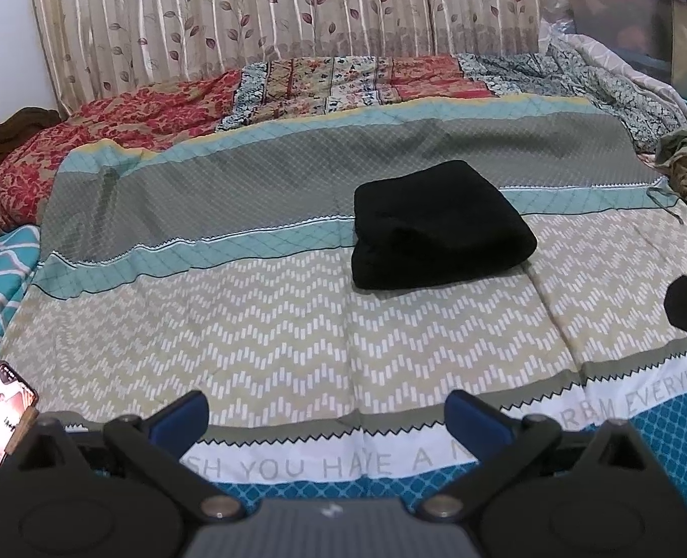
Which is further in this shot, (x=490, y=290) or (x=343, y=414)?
(x=490, y=290)

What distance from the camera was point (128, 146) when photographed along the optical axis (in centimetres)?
77.5

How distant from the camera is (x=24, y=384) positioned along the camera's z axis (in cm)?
34.3

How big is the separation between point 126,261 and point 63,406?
0.305 m

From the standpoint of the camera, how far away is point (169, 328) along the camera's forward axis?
15.97 inches

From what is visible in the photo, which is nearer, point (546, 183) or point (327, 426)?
point (327, 426)

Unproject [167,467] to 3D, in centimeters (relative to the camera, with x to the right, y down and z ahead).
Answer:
(-3.7, 3.9, 6.6)

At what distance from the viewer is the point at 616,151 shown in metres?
0.592

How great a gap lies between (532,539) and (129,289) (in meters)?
0.588

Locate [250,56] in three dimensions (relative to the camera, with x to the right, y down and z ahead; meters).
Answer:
(-0.310, -0.776, 1.104)

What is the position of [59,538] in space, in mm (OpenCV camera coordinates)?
(-46, 41, 36)

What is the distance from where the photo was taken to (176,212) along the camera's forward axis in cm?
62.7

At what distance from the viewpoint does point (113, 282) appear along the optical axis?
53.7cm

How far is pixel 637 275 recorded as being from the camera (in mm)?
345

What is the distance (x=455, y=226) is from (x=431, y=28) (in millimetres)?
1133

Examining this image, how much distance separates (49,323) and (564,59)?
1469mm

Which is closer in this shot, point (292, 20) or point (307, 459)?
point (307, 459)

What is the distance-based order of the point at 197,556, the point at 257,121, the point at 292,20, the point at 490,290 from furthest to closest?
the point at 292,20, the point at 257,121, the point at 490,290, the point at 197,556

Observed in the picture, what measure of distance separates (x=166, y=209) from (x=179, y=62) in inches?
33.16

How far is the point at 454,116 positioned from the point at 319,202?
0.320 m

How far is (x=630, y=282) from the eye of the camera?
338mm

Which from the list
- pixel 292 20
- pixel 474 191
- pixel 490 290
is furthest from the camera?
pixel 292 20

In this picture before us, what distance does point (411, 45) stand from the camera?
1.157 metres
